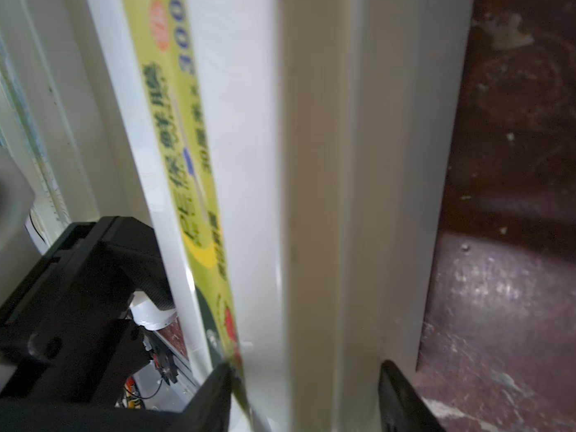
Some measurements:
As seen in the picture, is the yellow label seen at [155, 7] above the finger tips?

yes

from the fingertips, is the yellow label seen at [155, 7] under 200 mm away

yes

